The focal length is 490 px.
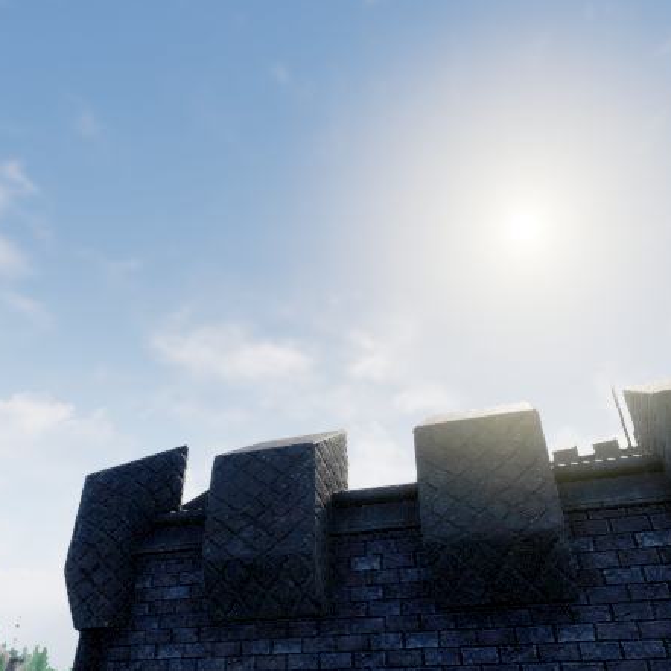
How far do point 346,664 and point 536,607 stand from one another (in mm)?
2044

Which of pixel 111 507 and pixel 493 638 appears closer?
pixel 493 638

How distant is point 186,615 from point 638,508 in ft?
17.1

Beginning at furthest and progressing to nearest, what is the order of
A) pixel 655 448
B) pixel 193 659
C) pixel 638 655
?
pixel 193 659 → pixel 655 448 → pixel 638 655

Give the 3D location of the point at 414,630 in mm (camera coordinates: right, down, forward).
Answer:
(834, 3064, 4949)

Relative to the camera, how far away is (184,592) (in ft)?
19.9

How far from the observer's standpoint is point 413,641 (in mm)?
4912

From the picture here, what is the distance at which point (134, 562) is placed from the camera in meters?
6.46

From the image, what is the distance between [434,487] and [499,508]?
69 cm

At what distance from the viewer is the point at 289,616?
5.23 metres

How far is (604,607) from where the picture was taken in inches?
174

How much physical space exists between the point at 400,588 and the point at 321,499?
1.27 m

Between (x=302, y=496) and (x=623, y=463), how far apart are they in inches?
138

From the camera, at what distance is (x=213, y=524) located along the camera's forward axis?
5.76m

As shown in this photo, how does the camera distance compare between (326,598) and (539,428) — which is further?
(326,598)

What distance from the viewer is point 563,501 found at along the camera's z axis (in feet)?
16.1

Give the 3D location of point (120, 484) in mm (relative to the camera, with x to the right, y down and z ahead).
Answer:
(-2851, 2037, 6810)

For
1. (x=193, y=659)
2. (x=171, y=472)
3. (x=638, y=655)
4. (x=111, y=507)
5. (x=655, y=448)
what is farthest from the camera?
(x=171, y=472)

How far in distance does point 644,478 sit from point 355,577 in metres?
3.28

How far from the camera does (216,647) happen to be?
5617 mm

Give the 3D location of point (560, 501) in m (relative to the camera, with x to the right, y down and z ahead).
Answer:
(2.38, 1.76, 4.92)

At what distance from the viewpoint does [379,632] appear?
5.06m

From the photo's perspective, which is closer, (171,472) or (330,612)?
(330,612)
